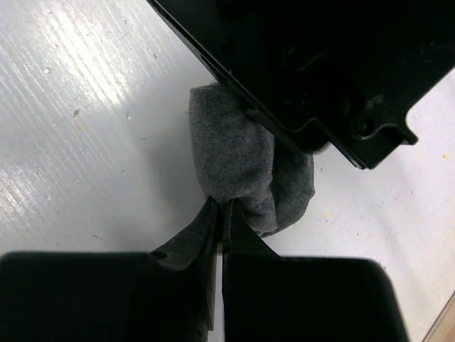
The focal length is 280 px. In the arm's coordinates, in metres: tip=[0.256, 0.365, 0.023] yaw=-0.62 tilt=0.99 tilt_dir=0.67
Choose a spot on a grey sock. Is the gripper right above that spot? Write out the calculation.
Grey sock: pixel (239, 162)
Spot straight below the gripper: (214, 202)
Offset right in the picture ≈ 0.000 m
Offset up in the picture ≈ 0.021 m
Picture right, in the arm's axes = (cos(yaw), sin(yaw)) = (cos(-0.62), sin(-0.62)) = (0.814, -0.581)
Picture up, in the arm's axes = (-sin(yaw), cos(yaw)) = (0.581, 0.814)
Move = offset right * picture right + offset up * picture up = 0.000 * (0.814, -0.581) + 0.021 * (0.581, 0.814) = (0.012, 0.017) m
Goal = tip + move = (0.256, 0.365) + (0.012, 0.017) = (0.268, 0.382) m
Distance to move = sqrt(0.012^2 + 0.017^2) = 0.021 m
Lined up (within 0.02 m)? 0.021 >= 0.02, so no
